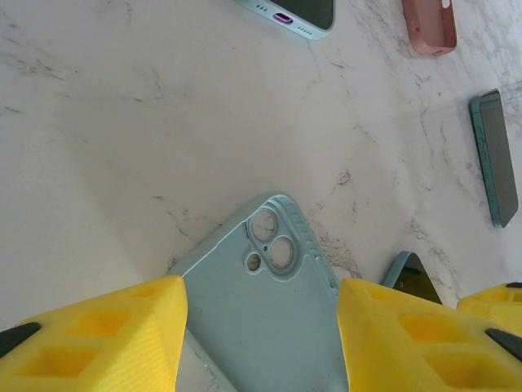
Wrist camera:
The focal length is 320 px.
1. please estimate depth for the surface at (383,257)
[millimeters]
213
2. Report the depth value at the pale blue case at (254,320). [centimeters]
14.4
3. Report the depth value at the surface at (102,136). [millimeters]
113
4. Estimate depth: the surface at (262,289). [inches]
5.8
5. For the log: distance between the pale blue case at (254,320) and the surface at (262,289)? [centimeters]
1.4
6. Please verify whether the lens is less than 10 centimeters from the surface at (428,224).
no
